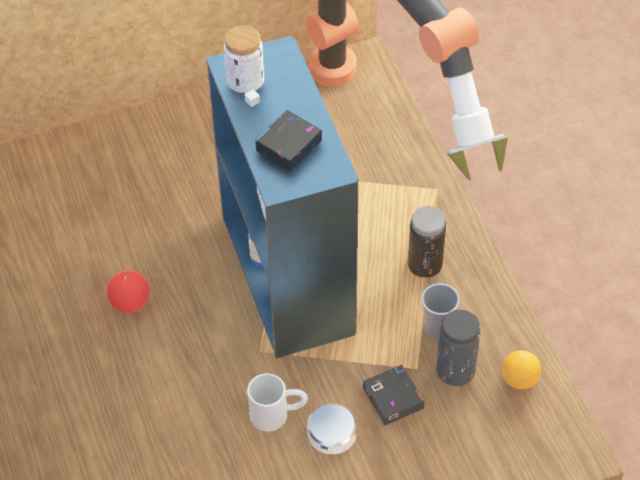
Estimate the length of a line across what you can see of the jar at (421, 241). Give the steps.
True size ≈ 6.3 cm
Opposite edges: (409, 240), (444, 243)
Size in the image = √((444 - 409)² + (243 - 240)²) = 35 px
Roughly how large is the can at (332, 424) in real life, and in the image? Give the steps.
True size ≈ 8.7 cm
Opposite edges: (332, 404), (332, 453)
Size in the image = 453 - 404 = 49 px
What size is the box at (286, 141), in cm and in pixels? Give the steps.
True size ≈ 8.8 cm
Opposite edges: (270, 158), (307, 121)
Size in the image = √((307 - 270)² + (158 - 121)²) = 52 px
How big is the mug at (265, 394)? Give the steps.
True size ≈ 9.0 cm
Opposite edges: (252, 379), (286, 417)
Size in the image = √((286 - 252)² + (417 - 379)²) = 51 px
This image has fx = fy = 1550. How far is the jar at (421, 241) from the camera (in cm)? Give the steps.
Distance = focal length × true size / size in the image = 1550 × 6.3 / 35 = 279.0 cm
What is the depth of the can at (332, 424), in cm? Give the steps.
Distance = focal length × true size / size in the image = 1550 × 8.7 / 49 = 275.2 cm
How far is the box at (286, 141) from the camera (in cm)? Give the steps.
Distance = focal length × true size / size in the image = 1550 × 8.8 / 52 = 262.3 cm
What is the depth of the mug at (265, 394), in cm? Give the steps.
Distance = focal length × true size / size in the image = 1550 × 9.0 / 51 = 273.5 cm
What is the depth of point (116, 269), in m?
2.902
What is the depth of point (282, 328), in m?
2.710
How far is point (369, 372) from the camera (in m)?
2.762
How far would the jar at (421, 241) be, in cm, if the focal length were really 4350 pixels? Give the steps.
Distance = focal length × true size / size in the image = 4350 × 6.3 / 35 = 783.0 cm
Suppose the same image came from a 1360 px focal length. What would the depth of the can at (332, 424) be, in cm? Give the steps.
Distance = focal length × true size / size in the image = 1360 × 8.7 / 49 = 241.5 cm
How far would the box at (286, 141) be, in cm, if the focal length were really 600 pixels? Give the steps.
Distance = focal length × true size / size in the image = 600 × 8.8 / 52 = 101.5 cm
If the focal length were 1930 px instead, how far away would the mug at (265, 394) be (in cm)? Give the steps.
Distance = focal length × true size / size in the image = 1930 × 9.0 / 51 = 340.6 cm
